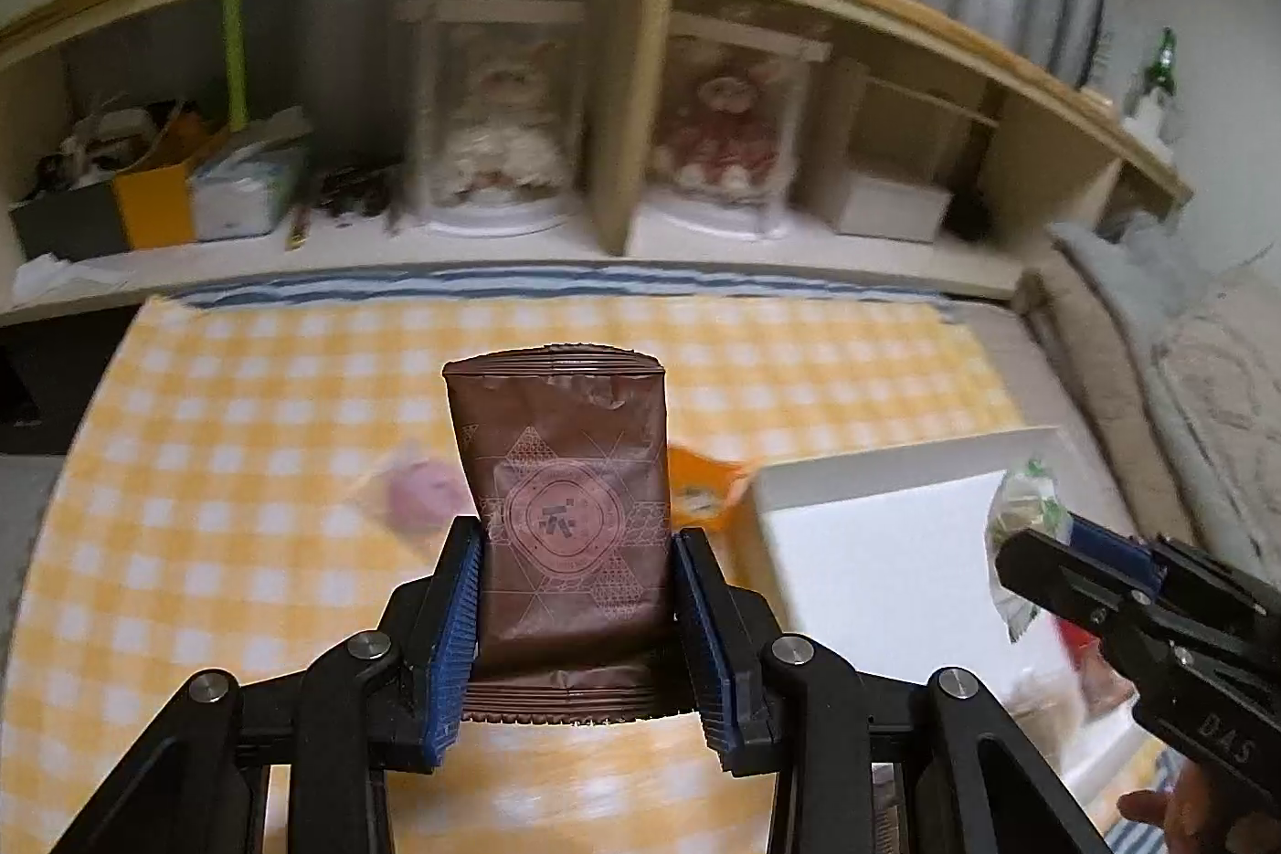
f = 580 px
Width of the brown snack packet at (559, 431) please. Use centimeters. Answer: Around 3.8cm
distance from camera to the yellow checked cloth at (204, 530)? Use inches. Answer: Around 10.3in
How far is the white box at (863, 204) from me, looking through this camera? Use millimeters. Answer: Around 561mm
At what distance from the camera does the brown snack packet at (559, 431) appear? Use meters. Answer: Around 0.128m
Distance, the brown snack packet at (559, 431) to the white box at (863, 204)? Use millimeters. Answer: Around 582mm
